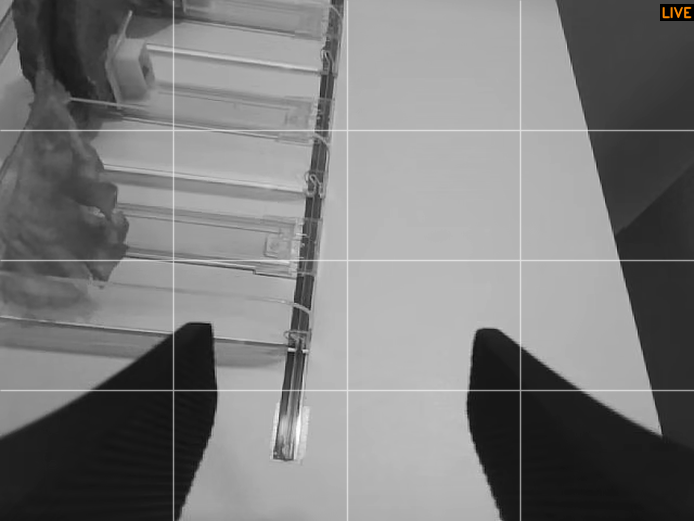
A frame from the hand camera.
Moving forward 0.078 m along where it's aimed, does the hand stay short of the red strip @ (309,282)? yes
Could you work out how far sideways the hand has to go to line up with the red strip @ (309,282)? left by 0.022 m
